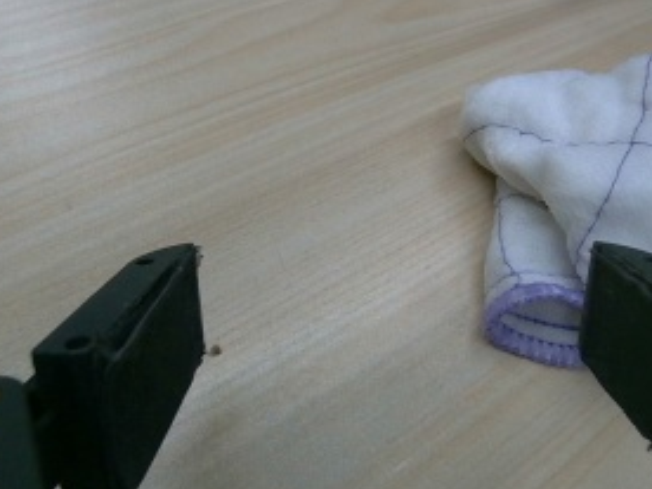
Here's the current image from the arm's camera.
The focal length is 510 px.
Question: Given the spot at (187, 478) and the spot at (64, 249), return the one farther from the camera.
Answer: spot at (64, 249)

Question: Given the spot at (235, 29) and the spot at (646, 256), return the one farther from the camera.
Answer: spot at (235, 29)

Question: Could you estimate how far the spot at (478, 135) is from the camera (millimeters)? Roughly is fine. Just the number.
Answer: 155

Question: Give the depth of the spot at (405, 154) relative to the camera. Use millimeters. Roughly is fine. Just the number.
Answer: 164

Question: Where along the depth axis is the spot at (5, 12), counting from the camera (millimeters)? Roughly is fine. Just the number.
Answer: 178

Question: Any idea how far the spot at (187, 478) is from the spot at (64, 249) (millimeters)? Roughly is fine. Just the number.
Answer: 65

